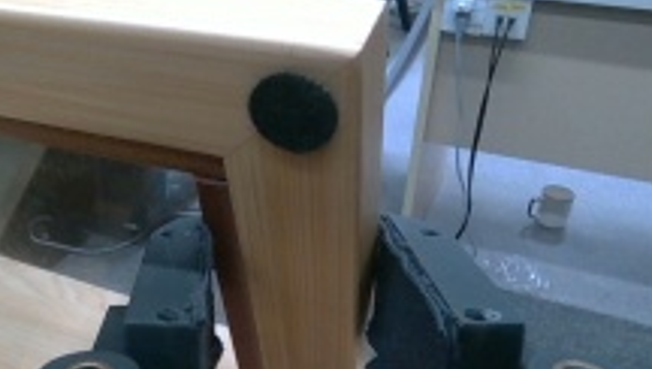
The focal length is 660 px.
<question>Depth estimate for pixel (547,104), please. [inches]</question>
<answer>57.9 inches.</answer>
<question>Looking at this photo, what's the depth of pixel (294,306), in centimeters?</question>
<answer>9.5 centimeters.</answer>
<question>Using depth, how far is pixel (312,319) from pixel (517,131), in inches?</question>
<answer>58.7 inches.</answer>
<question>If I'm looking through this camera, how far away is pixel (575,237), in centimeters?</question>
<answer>190.2 centimeters.</answer>
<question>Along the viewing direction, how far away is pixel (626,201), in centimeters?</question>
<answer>210.6 centimeters.</answer>
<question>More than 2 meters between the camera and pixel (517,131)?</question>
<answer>No.</answer>
